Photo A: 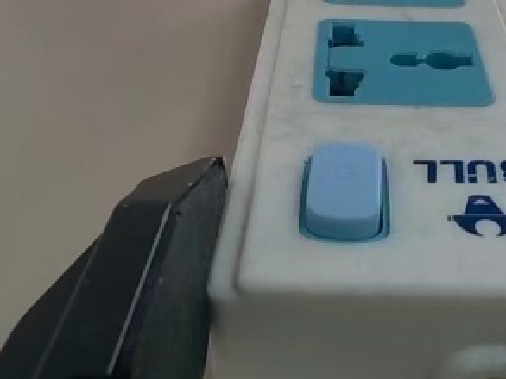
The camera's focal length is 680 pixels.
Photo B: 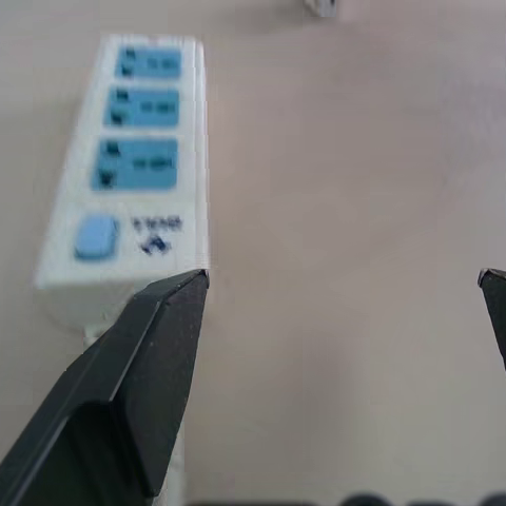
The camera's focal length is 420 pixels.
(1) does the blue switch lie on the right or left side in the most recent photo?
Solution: left
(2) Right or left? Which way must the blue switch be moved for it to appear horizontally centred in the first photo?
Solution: left
